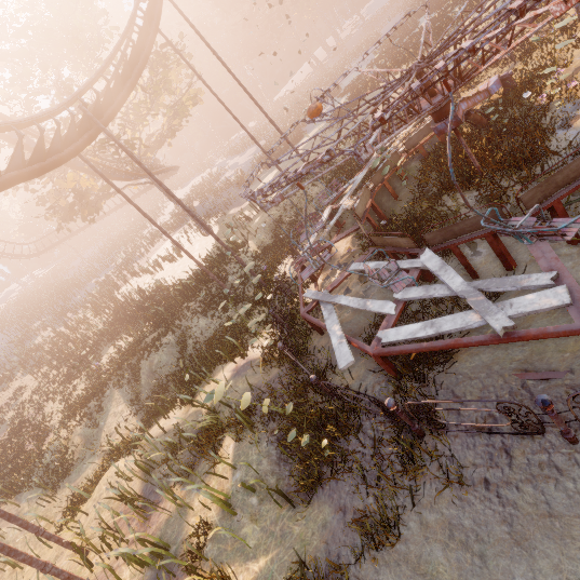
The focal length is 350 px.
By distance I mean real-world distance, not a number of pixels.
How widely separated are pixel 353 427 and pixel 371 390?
2.67 ft

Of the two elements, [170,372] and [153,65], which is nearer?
[170,372]

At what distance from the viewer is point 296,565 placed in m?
5.89

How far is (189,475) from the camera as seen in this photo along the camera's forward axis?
9871 millimetres

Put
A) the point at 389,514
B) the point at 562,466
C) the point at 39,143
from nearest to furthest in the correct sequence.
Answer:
the point at 562,466 < the point at 389,514 < the point at 39,143

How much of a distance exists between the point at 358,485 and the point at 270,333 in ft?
22.0

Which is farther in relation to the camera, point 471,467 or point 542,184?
point 542,184

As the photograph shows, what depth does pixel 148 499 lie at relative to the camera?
384 inches

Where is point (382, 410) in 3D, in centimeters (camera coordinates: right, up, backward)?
(159, -207, -620)

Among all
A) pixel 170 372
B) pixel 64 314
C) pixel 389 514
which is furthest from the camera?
pixel 64 314

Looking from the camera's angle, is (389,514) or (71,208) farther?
(71,208)

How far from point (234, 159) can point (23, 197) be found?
56.0 m

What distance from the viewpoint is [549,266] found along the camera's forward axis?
530cm

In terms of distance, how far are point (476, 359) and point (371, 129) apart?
4347 mm

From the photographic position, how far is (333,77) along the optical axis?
51.4 m

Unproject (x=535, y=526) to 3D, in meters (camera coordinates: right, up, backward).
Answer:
(2.79, -2.69, -4.27)

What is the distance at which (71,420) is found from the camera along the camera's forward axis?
16995 millimetres

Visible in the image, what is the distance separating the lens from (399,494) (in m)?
5.59

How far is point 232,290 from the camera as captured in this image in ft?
55.3

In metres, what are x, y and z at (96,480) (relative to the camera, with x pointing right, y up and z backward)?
(-6.99, -6.81, -12.58)

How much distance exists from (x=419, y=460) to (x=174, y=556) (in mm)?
5782

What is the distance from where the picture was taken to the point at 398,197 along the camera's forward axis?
1216 cm

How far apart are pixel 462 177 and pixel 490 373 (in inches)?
229
